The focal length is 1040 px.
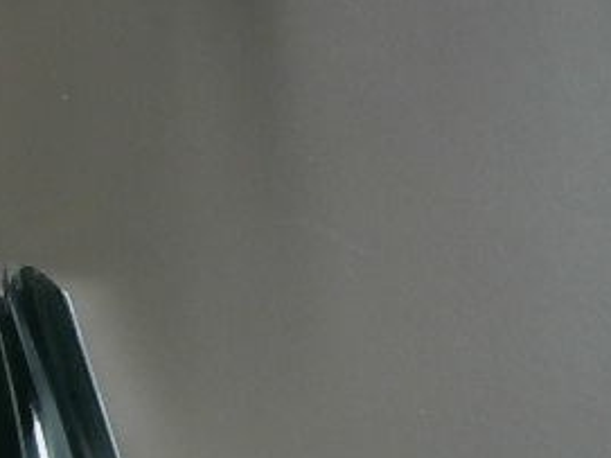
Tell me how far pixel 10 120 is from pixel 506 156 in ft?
0.510

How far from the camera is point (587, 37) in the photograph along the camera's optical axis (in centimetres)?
33.0

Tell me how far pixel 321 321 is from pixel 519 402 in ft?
0.215

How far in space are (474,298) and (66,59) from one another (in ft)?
0.485

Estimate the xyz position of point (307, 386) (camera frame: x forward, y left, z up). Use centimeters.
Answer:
(32.4, -0.1, -4.9)

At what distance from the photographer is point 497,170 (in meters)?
0.328

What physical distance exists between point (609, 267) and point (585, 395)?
0.132 feet

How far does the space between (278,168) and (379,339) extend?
0.062 m

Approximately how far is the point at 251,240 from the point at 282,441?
63mm

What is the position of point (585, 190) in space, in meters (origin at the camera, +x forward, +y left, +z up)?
(0.329, -0.086, 0.012)

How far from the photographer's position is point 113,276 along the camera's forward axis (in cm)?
32.3

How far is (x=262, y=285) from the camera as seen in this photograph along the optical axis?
0.324 meters

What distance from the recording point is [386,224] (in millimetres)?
326

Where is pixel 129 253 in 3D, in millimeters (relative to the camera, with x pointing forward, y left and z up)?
(323, 55, -8)

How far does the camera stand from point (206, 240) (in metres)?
0.324

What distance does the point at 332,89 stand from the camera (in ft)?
1.073

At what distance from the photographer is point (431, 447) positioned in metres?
0.324

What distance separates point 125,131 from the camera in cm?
32.4
